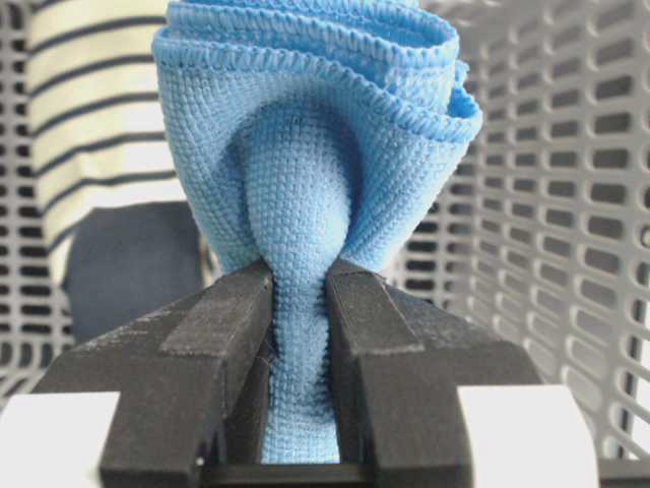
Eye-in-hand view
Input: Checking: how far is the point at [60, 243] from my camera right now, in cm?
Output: 35.0
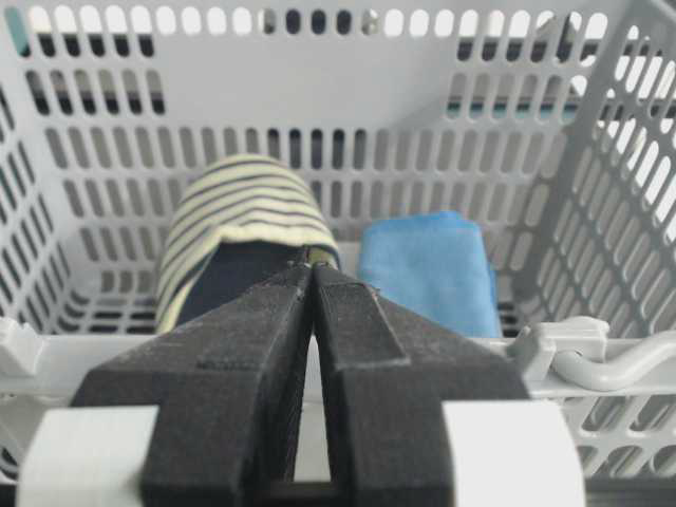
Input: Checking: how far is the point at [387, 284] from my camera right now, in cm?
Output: 41.0
